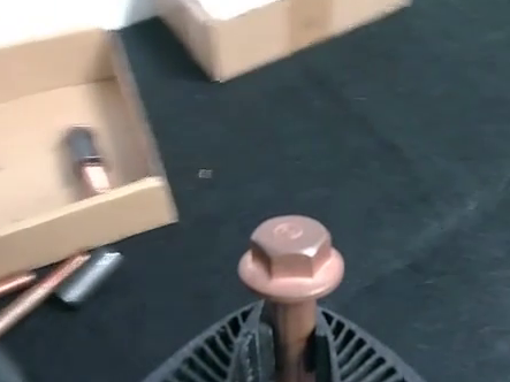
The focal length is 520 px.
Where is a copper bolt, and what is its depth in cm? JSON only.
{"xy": [291, 265], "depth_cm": 10.9}
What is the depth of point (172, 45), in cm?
37.2
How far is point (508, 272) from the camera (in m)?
0.306
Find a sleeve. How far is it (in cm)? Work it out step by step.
Location: (94, 274)
Endpoints: (63, 302), (114, 251)
Size in pixels = √((114 − 63)² + (302 − 251)²) = 72 px
Actual size ≈ 3.6 cm
Distance = focal length × actual size ÷ size in pixels = 520 × 3.6 ÷ 72 = 26.0 cm
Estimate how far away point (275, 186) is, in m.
0.323
